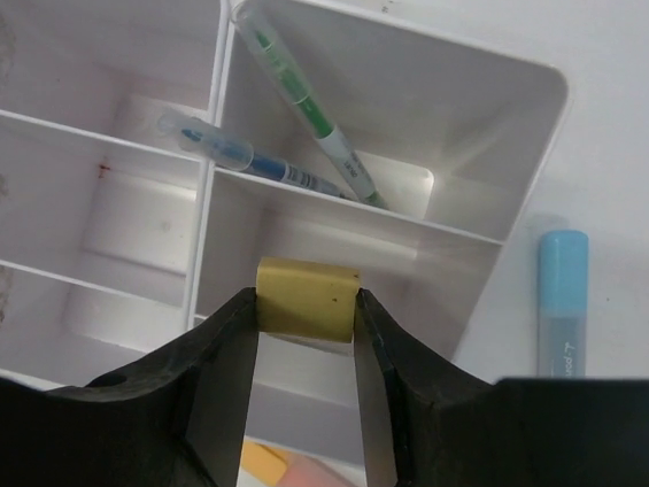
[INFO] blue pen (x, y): (245, 161)
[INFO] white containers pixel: (496, 144)
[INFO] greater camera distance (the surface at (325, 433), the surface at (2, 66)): surface at (325, 433)
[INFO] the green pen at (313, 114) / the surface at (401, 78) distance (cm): 3.1
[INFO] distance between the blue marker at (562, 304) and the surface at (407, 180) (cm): 10.5
